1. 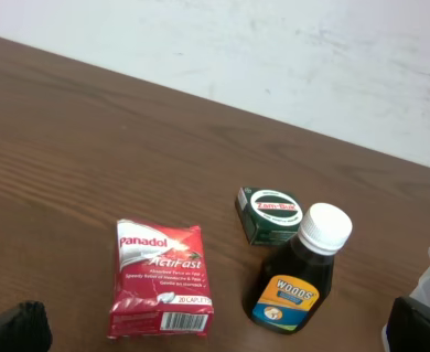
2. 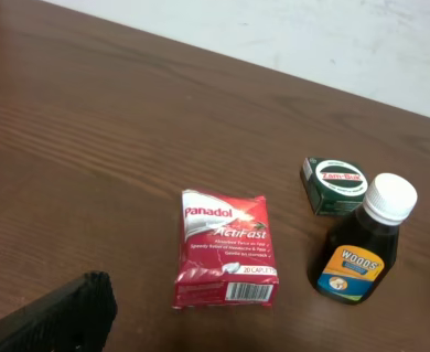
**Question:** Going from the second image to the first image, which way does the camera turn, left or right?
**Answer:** right

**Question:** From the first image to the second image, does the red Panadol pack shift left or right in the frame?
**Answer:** right

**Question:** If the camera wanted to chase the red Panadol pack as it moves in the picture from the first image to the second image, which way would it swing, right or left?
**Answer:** right

